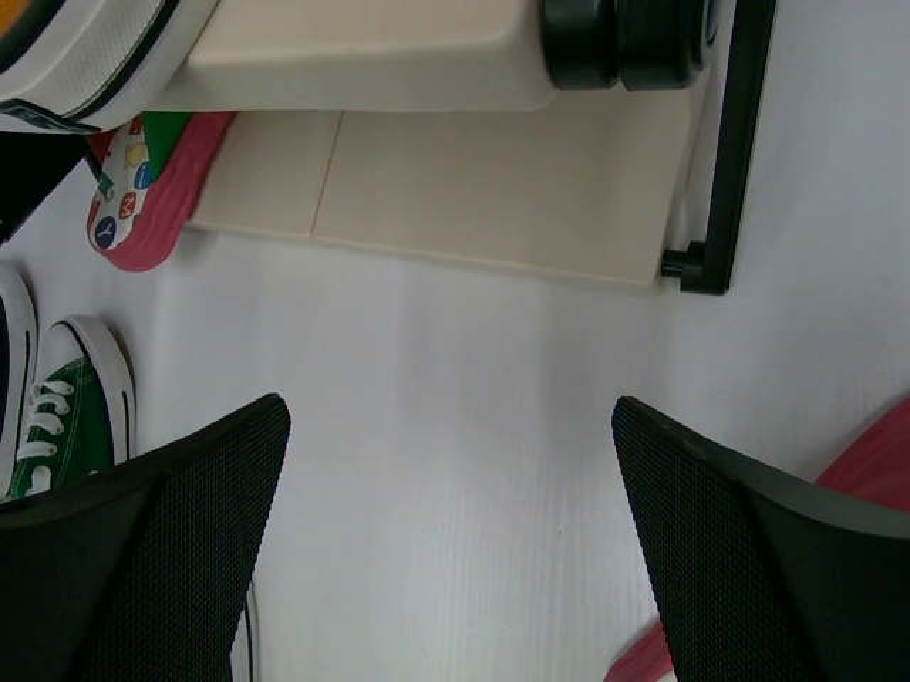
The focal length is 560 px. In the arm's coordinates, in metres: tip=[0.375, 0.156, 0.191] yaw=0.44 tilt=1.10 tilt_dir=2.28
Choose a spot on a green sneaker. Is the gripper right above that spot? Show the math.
Green sneaker: pixel (80, 419)
Where the gripper would land: (602, 420)
Offset right in the picture ≈ -0.404 m
Offset up in the picture ≈ -0.002 m
Picture right, in the arm's axes = (cos(yaw), sin(yaw)) = (cos(0.44), sin(0.44)) = (0.905, 0.426)
Picture up, in the arm's axes = (-sin(yaw), cos(yaw)) = (-0.426, 0.905)
Move = offset right · picture right + offset up · picture up = -0.404 · (0.905, 0.426) + (-0.002) · (-0.426, 0.905) = (-0.365, -0.174) m
New position = tip + move = (0.375, 0.156) + (-0.365, -0.174) = (0.010, -0.018) m
Distance to move = √((-0.365)² + (-0.174)²) = 0.404 m
Lined up (within 0.02 m)? 0.404 ≥ 0.02, so no
